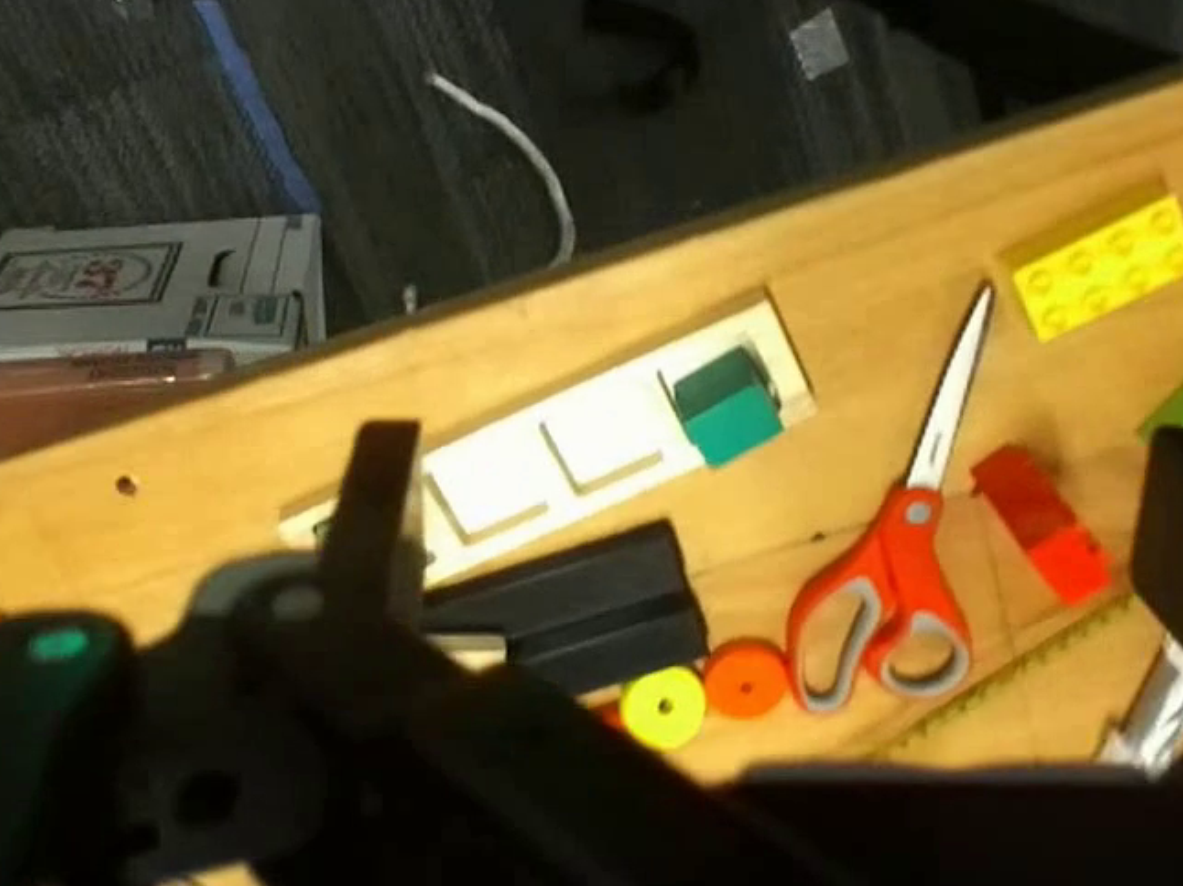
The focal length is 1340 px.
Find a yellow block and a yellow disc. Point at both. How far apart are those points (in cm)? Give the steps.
Yellow block: at (1110, 255), depth ~ 49.6 cm
Yellow disc: at (663, 703), depth ~ 57.5 cm
Difference across the image ~ 24.7 cm
Depth difference = 57.5 - 49.6 = 7.9 cm
Straight-line distance = sqrt(difference across the image**2 + depth difference**2) = sqrt(24.7**2 + 7.9**2) = 25.9 cm
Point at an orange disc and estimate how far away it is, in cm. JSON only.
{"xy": [744, 676], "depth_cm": 57.5}
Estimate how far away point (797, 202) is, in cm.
50.6
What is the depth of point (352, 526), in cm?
13.0
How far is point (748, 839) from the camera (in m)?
0.078
